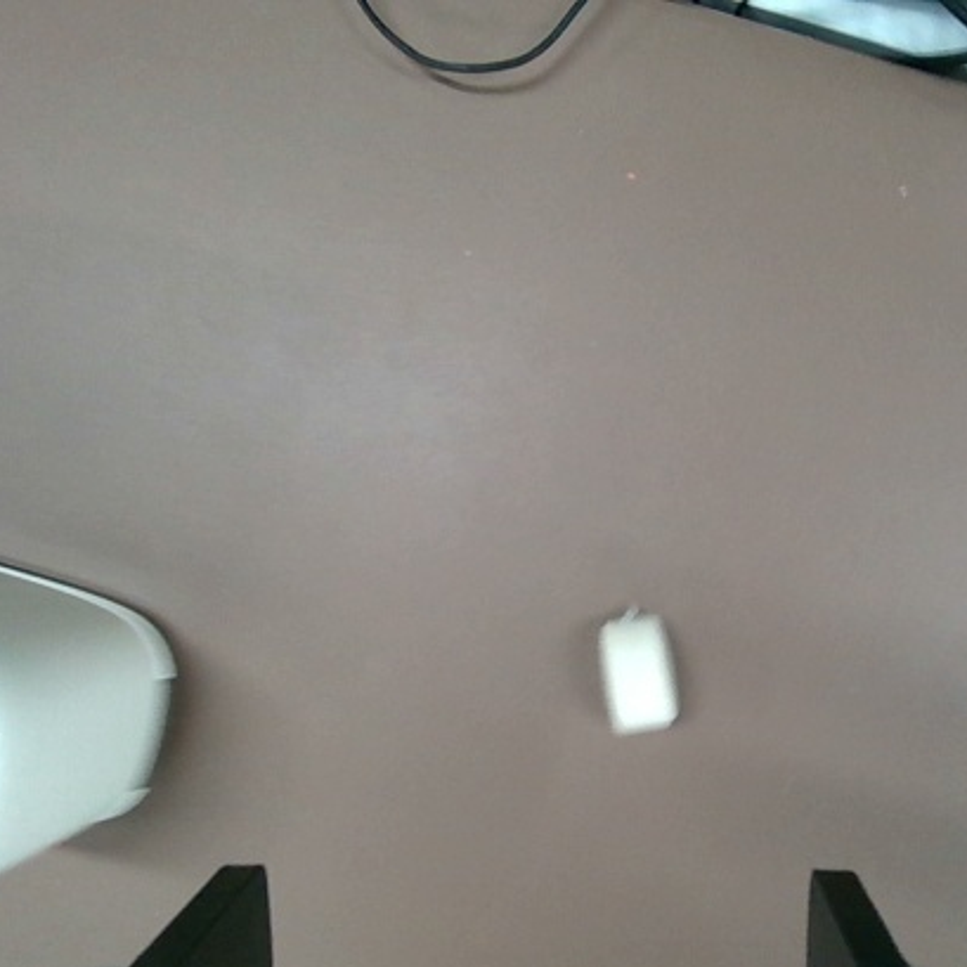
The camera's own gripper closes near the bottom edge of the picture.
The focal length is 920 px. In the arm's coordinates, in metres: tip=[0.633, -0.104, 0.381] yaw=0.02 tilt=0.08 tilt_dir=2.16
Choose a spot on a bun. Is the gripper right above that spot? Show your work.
Bun: at (637, 675)
Going straight down, the gripper lands at: (607, 674)
Offset right in the image ≈ 0.017 m
Offset up in the image ≈ 0.001 m
Image right, in the arm's axes = (cos(yaw), sin(yaw)) = (cos(0.02), sin(0.02)) = (1.000, 0.020)
Image up, in the arm's axes = (-sin(yaw), cos(yaw)) = (-0.020, 1.000)
Move = offset right * image right + offset up * image up = 0.017 * (1.000, 0.020) + 0.001 * (-0.020, 1.000) = (0.017, 0.001) m
New position = tip + move = (0.633, -0.104) + (0.017, 0.001) = (0.650, -0.103) m
Distance to move = sqrt(0.017^2 + 0.001^2) = 0.017 m
Lined up (within 0.02 m)? 0.017 < 0.02, so yes
